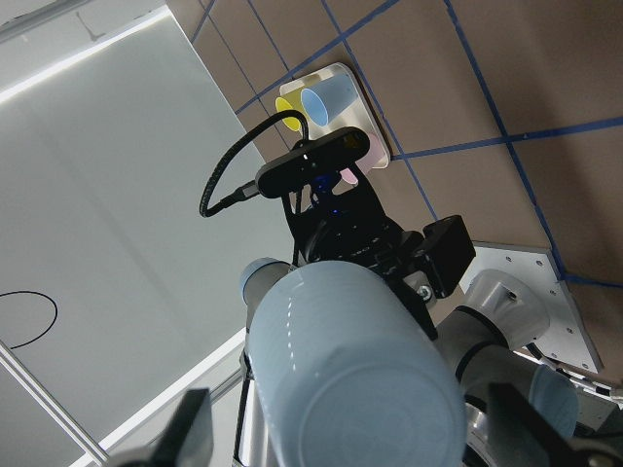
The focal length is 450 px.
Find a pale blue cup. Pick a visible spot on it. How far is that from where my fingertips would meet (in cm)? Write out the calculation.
Where the fingertips would meet: pixel (346, 396), depth ≈ 16.0 cm
Pale blue cup: pixel (329, 96), depth ≈ 80.1 cm
Ahead = object depth - fingertip depth = 80.1 - 16.0 = 64.1 cm
Right of the fingertips ≈ 1.7 cm
Down from the fingertips ≈ -30.0 cm
Total distance = sqrt(ahead^2 + right^2 + down^2) = sqrt(64.1^2 + 1.7^2 + (-30.0)^2) = 70.8 cm
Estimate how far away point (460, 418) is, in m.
0.15
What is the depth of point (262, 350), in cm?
18.5
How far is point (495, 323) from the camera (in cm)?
76.5
